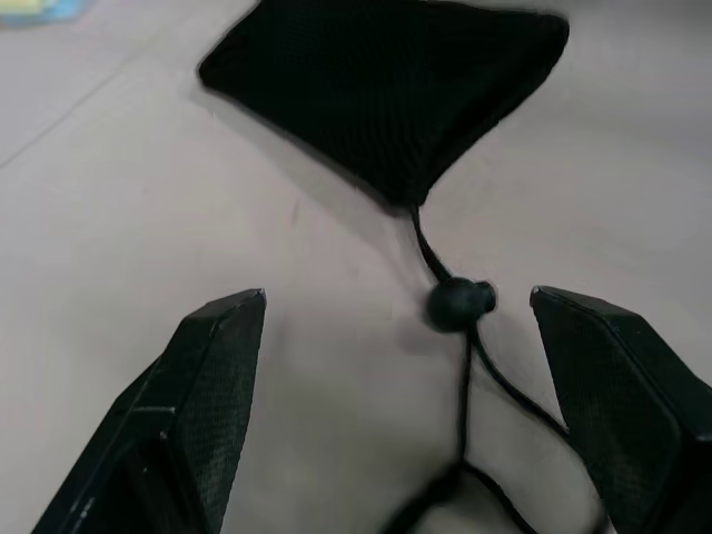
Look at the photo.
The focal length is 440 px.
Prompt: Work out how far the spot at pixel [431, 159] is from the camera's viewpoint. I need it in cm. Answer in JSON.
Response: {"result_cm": 15.9}

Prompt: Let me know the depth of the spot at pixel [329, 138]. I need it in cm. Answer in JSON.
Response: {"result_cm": 17.8}

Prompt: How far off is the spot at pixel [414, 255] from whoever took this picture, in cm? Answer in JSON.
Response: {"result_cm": 14.4}

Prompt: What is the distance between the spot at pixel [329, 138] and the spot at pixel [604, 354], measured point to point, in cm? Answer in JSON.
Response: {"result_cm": 13.5}

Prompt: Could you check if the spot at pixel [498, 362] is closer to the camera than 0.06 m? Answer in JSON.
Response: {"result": false}

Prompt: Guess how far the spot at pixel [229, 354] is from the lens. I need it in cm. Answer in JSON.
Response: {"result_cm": 7.9}

